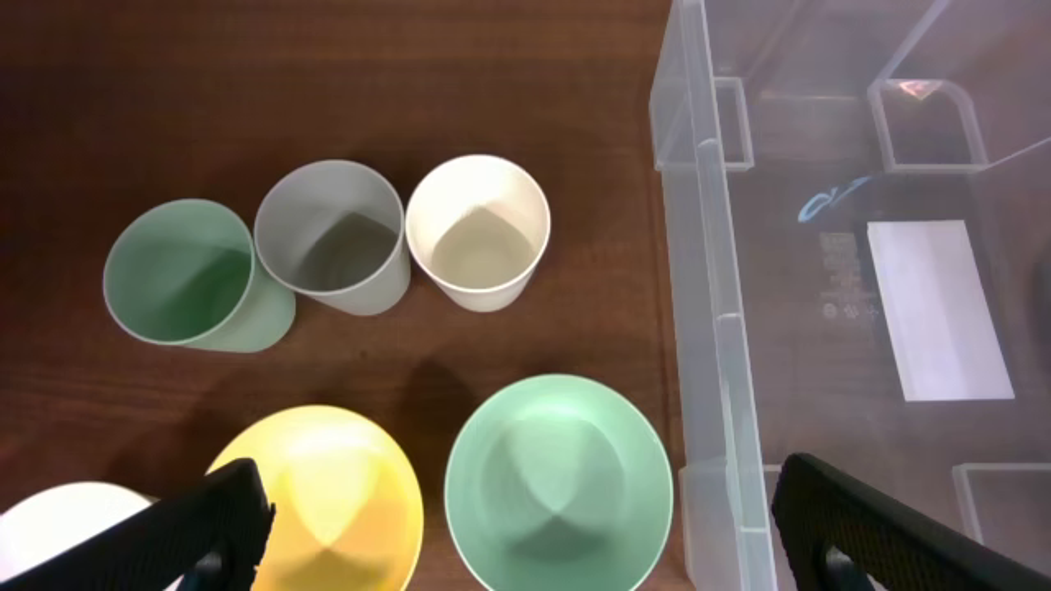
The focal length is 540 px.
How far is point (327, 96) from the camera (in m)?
0.401
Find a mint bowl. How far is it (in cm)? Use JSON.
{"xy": [559, 481], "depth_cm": 32.3}
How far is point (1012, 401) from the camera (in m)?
0.342
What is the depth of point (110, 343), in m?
0.341
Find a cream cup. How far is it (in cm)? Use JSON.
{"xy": [478, 233], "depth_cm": 35.8}
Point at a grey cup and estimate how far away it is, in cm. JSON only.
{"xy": [334, 235], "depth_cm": 34.1}
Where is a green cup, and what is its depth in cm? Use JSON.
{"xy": [183, 273], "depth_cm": 31.4}
